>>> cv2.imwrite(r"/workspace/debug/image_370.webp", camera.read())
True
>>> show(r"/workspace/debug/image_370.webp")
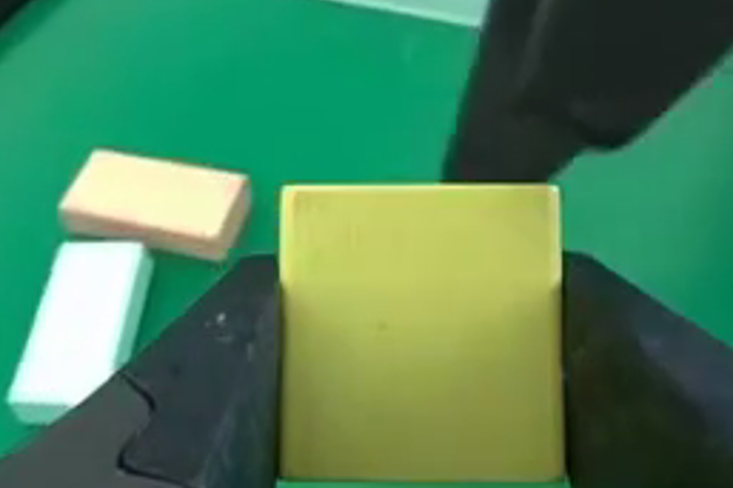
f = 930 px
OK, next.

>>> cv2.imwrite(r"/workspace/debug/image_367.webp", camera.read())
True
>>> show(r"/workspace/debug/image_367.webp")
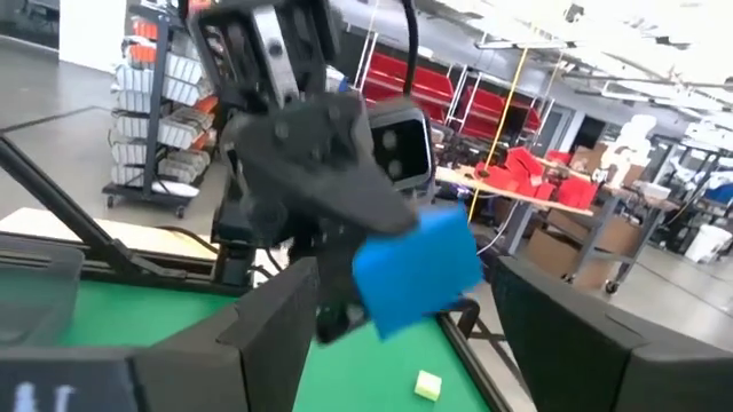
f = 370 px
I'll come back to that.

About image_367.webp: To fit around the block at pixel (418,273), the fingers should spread 3 cm.
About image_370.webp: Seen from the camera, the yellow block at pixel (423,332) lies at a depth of 10 cm.
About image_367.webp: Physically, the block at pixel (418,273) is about 4 cm in length.
